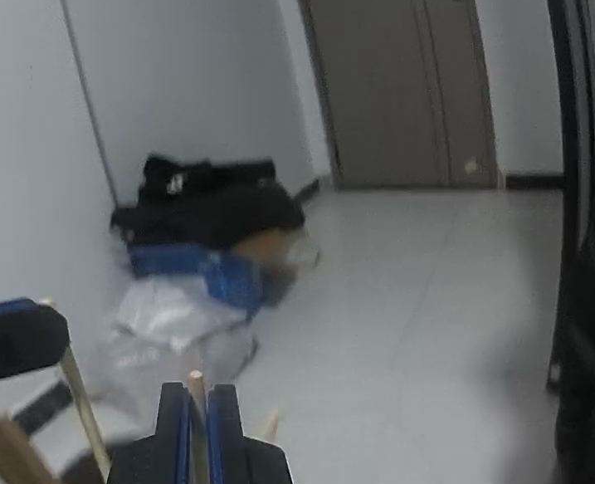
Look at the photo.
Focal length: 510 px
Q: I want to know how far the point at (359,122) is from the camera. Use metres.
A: around 2.522 metres
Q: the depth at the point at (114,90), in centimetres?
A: around 137.8 centimetres
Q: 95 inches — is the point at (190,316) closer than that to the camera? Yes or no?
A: yes
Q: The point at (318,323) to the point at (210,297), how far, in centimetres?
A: around 32.2 centimetres
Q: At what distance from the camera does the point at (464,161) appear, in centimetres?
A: around 237.3 centimetres
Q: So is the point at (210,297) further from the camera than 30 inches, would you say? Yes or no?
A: yes
